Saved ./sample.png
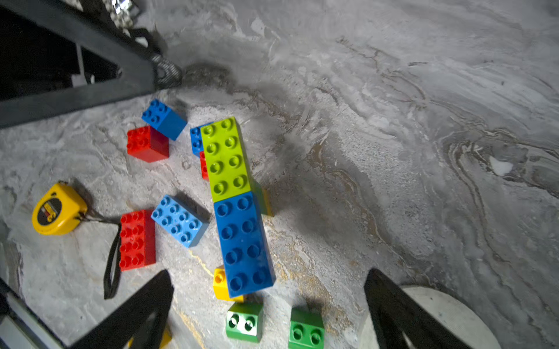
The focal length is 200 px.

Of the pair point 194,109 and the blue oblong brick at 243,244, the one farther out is point 194,109.
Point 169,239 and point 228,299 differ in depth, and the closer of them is point 228,299.
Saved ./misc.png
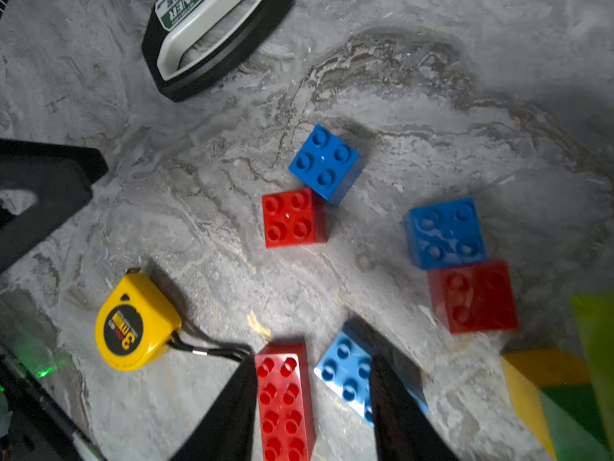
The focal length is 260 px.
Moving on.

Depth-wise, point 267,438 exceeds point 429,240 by 38 mm.
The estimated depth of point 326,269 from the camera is 187 mm.
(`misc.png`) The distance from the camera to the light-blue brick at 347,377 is 161 mm.
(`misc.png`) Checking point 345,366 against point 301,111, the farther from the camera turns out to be point 301,111.
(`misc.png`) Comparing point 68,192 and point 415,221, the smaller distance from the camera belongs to point 68,192.
